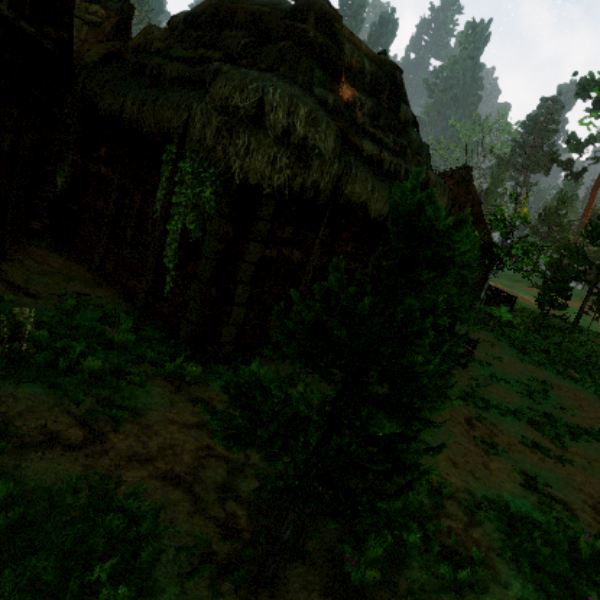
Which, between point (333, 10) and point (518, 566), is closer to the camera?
point (518, 566)

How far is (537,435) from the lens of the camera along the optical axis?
10.7 metres

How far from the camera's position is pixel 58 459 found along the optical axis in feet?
15.6

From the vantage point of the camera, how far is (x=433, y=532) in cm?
538

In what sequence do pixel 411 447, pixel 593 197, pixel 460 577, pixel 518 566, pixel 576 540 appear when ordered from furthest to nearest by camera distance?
pixel 593 197
pixel 576 540
pixel 518 566
pixel 460 577
pixel 411 447

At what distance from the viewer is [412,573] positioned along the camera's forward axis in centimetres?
472

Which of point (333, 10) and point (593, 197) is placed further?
point (593, 197)

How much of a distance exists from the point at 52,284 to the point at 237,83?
5.19 meters

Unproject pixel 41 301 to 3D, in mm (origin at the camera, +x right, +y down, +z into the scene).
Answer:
(-4386, 80, 8442)

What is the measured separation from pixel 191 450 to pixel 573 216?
8603cm

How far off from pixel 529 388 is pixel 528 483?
22.8ft

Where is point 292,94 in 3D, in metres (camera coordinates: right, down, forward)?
(-0.06, -3.08, 7.41)

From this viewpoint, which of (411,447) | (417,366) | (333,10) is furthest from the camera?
(333,10)

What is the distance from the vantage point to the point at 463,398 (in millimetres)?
11702

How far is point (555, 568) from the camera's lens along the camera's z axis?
18.1 ft

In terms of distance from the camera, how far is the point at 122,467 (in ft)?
16.2

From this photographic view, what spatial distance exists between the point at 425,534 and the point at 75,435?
167 inches

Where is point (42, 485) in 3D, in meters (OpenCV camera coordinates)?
(-2.36, 1.74, 4.39)

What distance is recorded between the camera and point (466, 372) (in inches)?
550

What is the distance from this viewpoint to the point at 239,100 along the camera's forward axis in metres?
7.31

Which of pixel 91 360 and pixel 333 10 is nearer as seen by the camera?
pixel 91 360

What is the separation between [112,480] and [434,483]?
4574mm

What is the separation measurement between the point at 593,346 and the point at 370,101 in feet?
68.7
